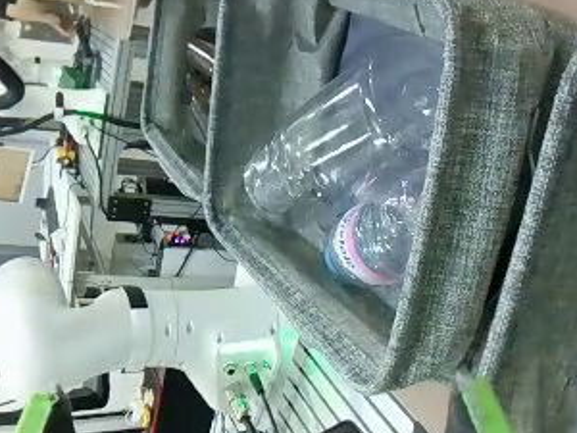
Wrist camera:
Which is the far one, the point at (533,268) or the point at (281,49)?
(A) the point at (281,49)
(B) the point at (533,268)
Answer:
(A) the point at (281,49)
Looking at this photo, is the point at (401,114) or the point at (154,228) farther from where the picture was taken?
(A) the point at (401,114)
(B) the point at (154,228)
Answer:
(B) the point at (154,228)
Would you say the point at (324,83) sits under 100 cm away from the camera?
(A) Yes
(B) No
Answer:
(A) Yes
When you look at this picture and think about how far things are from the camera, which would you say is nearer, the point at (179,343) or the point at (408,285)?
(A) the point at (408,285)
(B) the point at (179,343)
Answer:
(A) the point at (408,285)
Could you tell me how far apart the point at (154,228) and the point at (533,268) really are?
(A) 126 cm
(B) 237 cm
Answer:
(B) 237 cm
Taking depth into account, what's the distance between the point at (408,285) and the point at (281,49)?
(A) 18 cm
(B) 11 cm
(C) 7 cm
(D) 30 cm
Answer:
(D) 30 cm
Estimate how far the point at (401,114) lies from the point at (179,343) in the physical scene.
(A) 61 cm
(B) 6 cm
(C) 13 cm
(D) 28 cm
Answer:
(A) 61 cm
